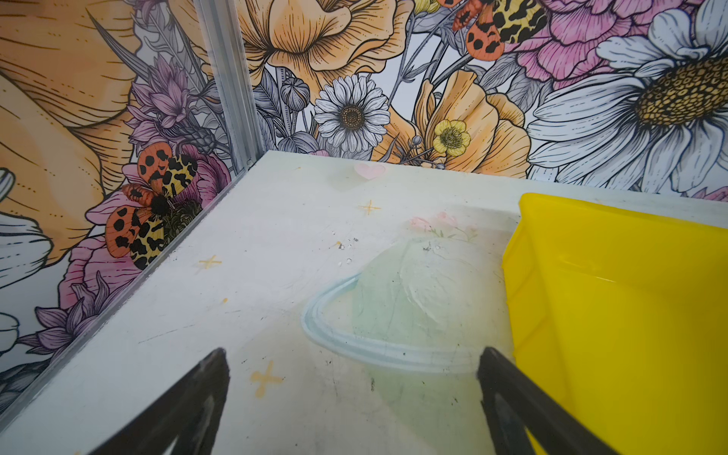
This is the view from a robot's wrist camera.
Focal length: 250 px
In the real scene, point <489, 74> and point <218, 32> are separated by 399 millimetres, point to point.
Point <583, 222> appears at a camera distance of 232 millimetres.
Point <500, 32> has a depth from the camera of 332 millimetres.
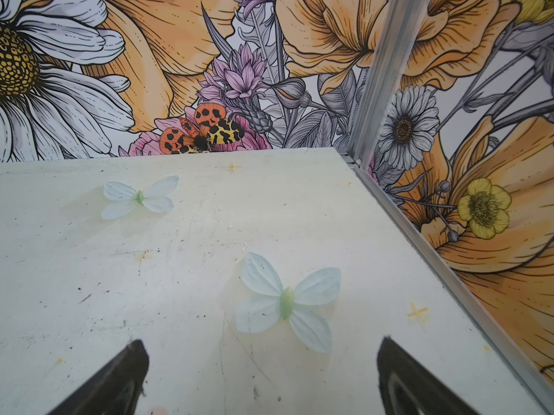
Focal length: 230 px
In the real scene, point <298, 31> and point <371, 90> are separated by 153 millimetres, point to point.
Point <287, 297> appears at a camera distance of 221 millimetres.
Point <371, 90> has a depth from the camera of 417 millimetres.
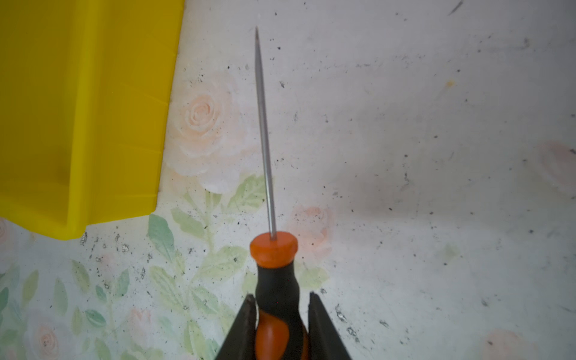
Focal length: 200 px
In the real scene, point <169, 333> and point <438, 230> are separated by 276 millimetres, point to point.
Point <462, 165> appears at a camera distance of 142 millimetres.
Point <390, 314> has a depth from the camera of 159 millimetres.
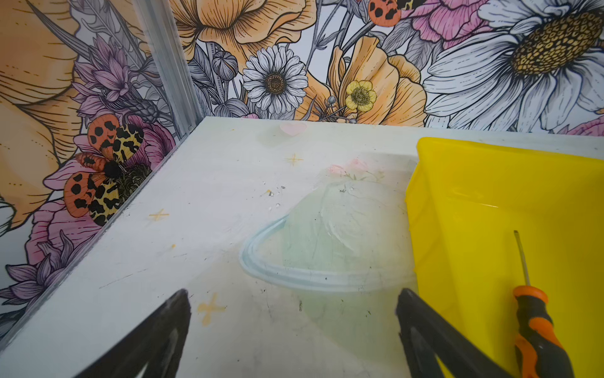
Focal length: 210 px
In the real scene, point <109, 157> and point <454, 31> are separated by 552 millimetres, point to point.
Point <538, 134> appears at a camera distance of 392 millimetres.
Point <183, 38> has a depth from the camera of 391 millimetres.
